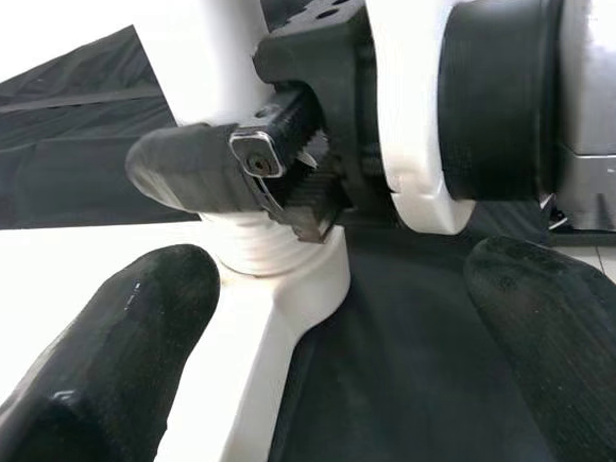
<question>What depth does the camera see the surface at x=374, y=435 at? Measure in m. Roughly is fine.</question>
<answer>Approximately 0.15 m</answer>
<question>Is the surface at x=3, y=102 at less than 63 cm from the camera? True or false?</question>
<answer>True</answer>
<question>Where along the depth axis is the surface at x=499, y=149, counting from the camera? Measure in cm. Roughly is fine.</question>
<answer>Approximately 8 cm</answer>
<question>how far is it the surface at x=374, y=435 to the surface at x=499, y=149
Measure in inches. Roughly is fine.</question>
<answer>Approximately 4 in</answer>
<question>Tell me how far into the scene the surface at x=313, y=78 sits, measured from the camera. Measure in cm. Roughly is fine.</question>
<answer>Approximately 10 cm</answer>
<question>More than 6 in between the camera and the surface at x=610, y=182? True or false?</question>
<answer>False</answer>
